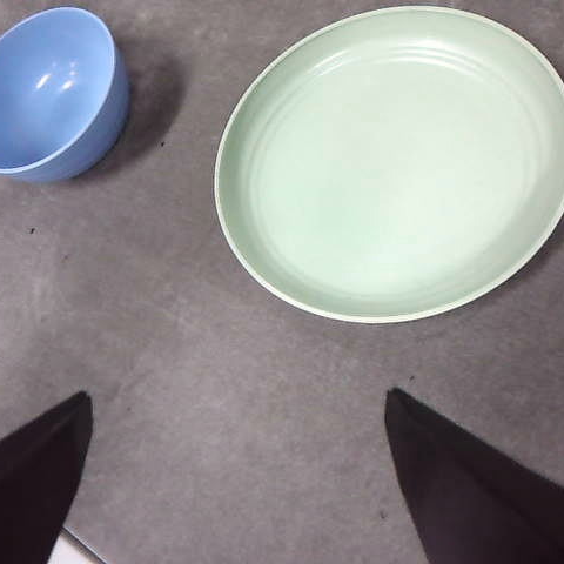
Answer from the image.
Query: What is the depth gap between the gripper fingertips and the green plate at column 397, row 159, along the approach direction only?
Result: 0.226 meters
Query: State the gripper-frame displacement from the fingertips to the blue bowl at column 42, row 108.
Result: 0.159 meters left, 0.046 meters up, 0.351 meters forward
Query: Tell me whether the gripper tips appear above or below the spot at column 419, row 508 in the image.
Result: above
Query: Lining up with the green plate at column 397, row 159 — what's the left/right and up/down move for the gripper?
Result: 0.097 meters right, 0.024 meters up
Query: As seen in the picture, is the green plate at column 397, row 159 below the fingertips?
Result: no
